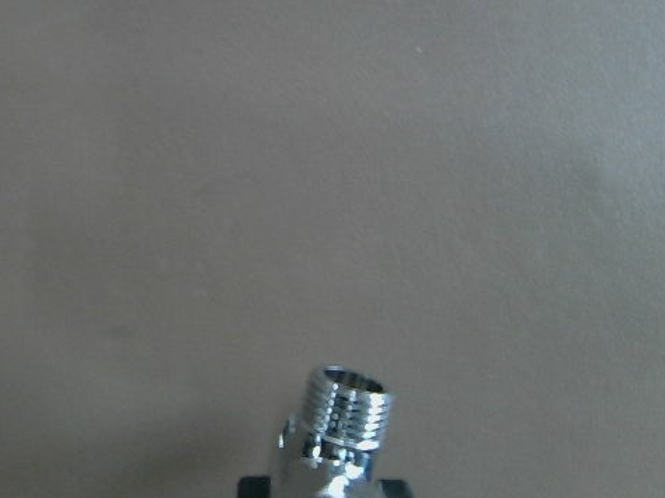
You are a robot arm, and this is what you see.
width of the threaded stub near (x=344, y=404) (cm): 1.9
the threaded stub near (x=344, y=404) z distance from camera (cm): 14.3
